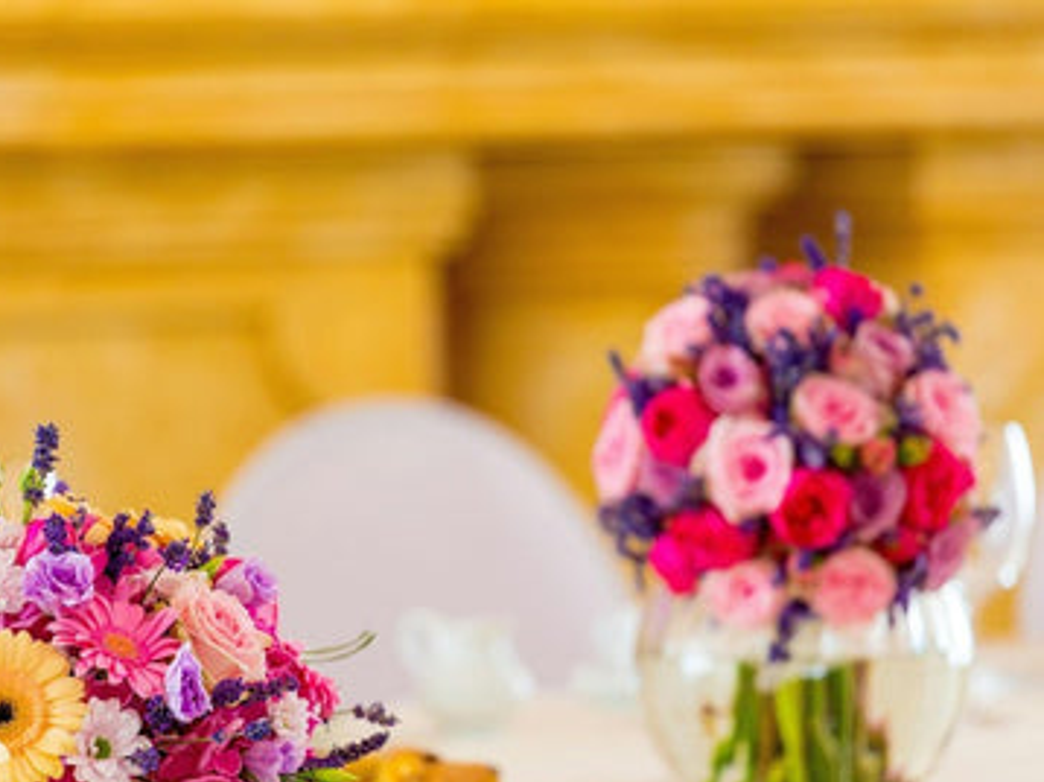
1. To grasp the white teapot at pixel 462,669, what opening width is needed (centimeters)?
9.8 centimeters.
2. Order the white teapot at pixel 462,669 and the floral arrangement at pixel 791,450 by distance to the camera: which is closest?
The floral arrangement.
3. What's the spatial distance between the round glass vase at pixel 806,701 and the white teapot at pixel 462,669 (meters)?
0.526 meters.
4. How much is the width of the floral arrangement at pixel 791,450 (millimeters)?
223 millimeters.
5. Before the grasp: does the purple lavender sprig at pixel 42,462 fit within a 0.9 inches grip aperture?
Yes.
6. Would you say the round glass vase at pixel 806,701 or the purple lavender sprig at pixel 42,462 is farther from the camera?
The round glass vase.
